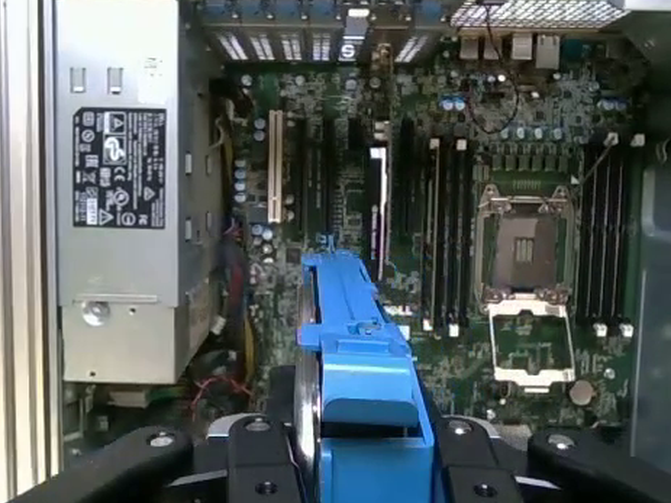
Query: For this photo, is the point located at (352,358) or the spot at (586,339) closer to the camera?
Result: The point located at (352,358), by the look of it.
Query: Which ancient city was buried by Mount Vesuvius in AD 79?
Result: Pompeii was buried by the eruption of Mount Vesuvius in AD 79.
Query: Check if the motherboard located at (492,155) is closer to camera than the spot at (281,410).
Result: No
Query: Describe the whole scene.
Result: The view looks down into an open computer case with a green circuit board covered in slots and small components. A silver metal power supply with a black label sits on the left, and an open processor socket flanked by dark memory slots is on the right. A bright blue part is in the lower middle, with black gripper parts along the bottom edge.
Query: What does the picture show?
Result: It shows the inside of an open desktop computer, with a blue part and black gripper parts in the foreground.
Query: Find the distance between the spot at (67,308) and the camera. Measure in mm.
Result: Its depth is about 305 millimetres.
